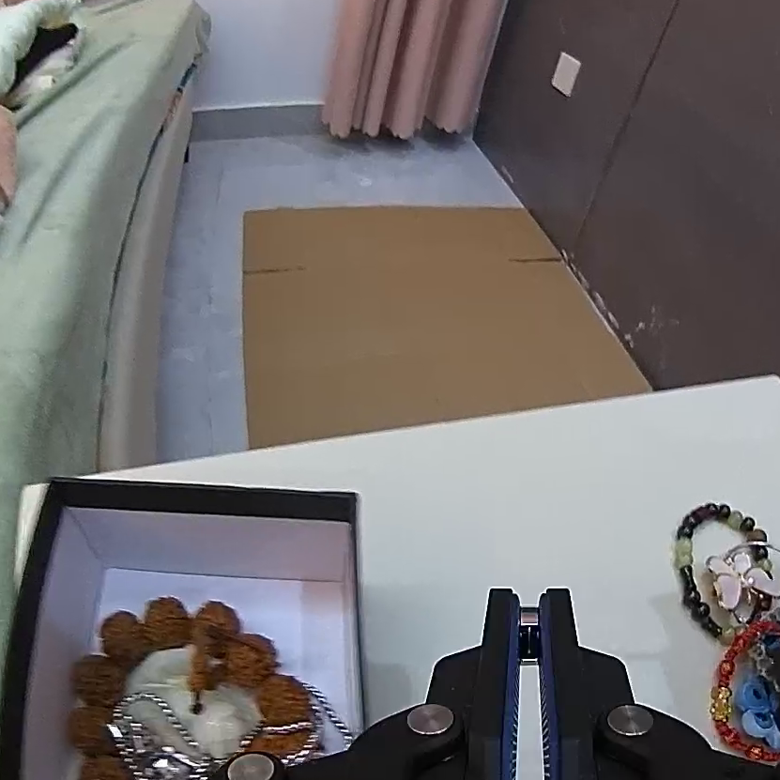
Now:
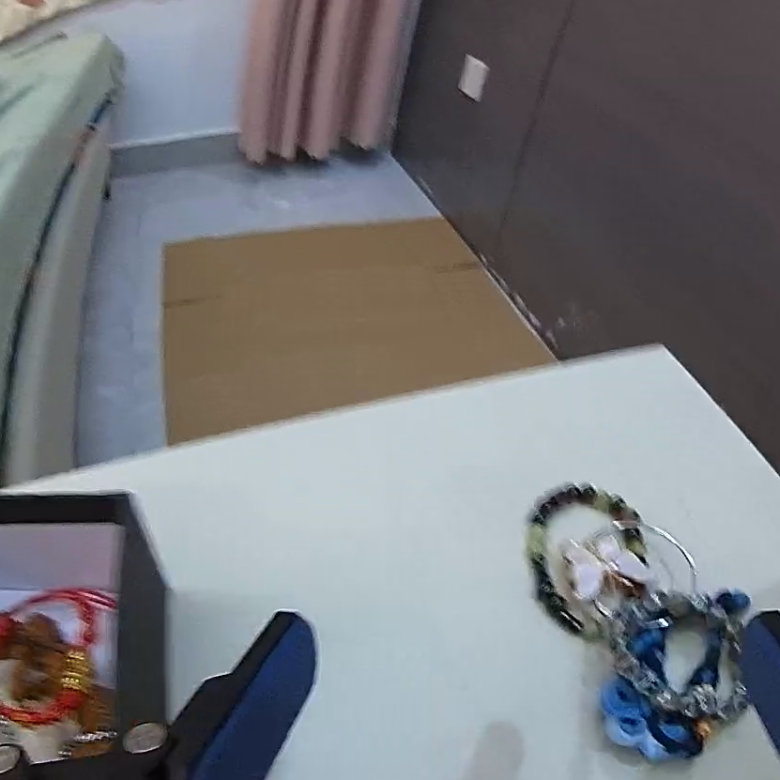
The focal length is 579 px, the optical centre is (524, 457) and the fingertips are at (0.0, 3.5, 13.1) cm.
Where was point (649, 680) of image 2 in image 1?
out of view
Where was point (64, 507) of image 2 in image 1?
[268, 501]
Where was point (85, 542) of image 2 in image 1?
[276, 533]
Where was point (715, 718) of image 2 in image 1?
out of view
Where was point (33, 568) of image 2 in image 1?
[199, 553]
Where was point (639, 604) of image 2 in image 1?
[770, 614]
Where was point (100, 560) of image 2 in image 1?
[298, 552]
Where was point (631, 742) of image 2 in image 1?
[761, 735]
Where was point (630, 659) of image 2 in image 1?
[769, 663]
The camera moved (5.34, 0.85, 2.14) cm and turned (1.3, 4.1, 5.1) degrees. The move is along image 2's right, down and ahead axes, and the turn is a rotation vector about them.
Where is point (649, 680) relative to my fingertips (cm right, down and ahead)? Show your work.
Match in image 1: out of view, so can't triangulate
Estimated depth ≈ 18.8 cm
Right of the camera ≈ 4.4 cm
Down from the camera ≈ 7.8 cm
Offset = (right, down, depth) − fingertips = (4.4, 7.8, 18.8) − (0.0, 3.5, 13.1) = (4.4, 4.3, 5.7) cm
Between the fingers? no
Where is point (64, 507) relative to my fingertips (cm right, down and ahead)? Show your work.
Match in image 1: (268, 501)
Lens distortion: too large to triangulate
Estimated depth ≈ 13.3 cm
Right of the camera ≈ -13.9 cm
Down from the camera ≈ 1.5 cm
Offset = (right, down, depth) − fingertips = (-13.9, 1.5, 13.3) − (0.0, 3.5, 13.1) = (-13.9, -2.0, 0.2) cm
Between the fingers? no
